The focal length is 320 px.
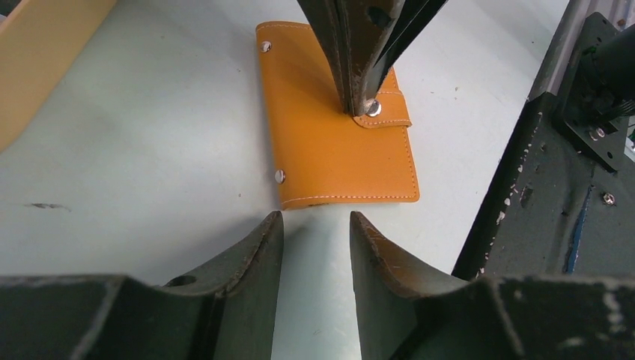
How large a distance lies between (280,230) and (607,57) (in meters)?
0.330

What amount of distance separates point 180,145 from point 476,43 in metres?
0.246

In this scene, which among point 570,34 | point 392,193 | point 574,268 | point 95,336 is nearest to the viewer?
point 95,336

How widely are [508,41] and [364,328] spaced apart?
0.957 ft

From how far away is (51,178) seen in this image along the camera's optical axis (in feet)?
0.417

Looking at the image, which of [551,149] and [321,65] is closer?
[321,65]

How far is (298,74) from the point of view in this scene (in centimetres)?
16.8

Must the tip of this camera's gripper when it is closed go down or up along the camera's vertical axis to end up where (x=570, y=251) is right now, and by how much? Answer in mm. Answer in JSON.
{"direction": "down", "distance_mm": 30}

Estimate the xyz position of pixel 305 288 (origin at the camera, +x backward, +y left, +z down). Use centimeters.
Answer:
(-14.9, 0.6, 5.0)

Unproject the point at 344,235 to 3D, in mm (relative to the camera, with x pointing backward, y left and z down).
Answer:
(-165, -13, 28)

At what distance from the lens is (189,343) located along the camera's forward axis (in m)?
0.051

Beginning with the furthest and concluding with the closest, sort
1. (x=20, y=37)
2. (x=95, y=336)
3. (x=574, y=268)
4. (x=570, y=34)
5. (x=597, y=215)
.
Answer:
(x=570, y=34) > (x=597, y=215) > (x=574, y=268) > (x=20, y=37) > (x=95, y=336)

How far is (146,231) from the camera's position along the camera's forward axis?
0.133m

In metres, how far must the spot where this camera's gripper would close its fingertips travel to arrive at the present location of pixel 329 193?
0.014

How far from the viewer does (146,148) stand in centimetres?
14.4

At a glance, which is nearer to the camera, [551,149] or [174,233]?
[174,233]

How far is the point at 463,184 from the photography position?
20.7cm

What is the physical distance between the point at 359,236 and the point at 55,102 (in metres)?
0.140

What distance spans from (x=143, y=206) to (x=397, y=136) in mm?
130

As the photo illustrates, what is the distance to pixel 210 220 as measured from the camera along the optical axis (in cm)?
14.4

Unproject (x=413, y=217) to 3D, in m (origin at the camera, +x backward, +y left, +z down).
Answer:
(-0.184, -0.054, 0.020)

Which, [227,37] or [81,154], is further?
[227,37]

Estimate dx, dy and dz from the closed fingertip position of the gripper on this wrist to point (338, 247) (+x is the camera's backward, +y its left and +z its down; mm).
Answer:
(-13, -11, 15)

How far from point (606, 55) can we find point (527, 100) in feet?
0.290

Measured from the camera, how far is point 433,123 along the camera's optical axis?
0.706 ft

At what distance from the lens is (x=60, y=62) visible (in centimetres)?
12.8

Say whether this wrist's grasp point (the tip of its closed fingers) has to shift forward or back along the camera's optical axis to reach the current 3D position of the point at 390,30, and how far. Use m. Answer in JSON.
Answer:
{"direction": "back", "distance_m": 0.054}
